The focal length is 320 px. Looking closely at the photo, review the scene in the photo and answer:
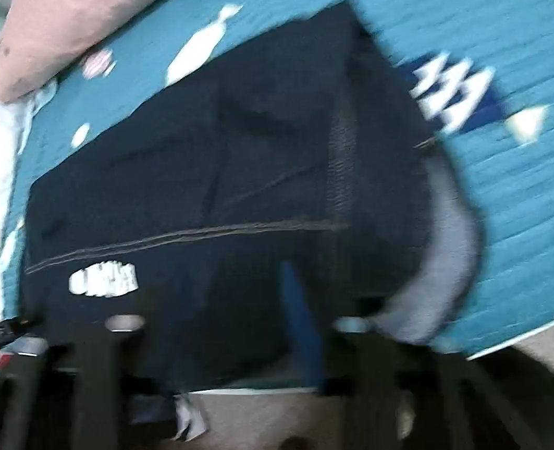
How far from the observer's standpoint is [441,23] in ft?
0.715

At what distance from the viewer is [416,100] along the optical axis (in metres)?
0.217

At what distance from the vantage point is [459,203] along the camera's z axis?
0.617 feet

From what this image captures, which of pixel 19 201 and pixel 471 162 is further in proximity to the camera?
pixel 19 201

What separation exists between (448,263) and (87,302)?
30.6cm

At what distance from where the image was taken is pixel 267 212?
0.206 m

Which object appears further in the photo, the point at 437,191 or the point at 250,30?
the point at 250,30

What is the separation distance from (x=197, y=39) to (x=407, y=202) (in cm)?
33.0

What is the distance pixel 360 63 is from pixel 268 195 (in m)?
0.133

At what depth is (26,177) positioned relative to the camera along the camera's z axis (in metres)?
0.504

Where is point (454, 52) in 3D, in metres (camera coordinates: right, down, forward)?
(0.154, -0.134, 0.210)

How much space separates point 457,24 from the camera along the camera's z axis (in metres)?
0.211

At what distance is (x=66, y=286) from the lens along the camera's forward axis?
0.937ft

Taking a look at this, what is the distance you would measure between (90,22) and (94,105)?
0.161m

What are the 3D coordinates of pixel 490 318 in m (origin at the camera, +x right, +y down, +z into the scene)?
(0.139, 0.064, 0.169)

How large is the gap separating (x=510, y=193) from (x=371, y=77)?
137 millimetres

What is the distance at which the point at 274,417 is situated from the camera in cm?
57.5

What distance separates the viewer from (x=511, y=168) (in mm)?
179

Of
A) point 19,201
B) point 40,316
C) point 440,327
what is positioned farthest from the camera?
point 19,201

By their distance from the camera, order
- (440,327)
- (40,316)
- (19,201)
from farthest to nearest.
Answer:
(19,201)
(40,316)
(440,327)

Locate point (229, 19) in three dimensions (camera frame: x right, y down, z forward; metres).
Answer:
(-0.053, -0.254, 0.338)

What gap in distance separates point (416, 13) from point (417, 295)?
242 mm
